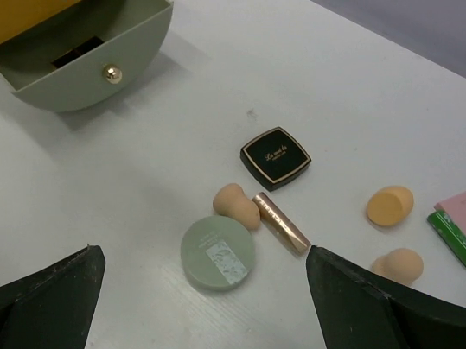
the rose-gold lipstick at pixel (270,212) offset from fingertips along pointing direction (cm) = 15.9
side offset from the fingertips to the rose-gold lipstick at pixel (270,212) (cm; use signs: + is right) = +7.3
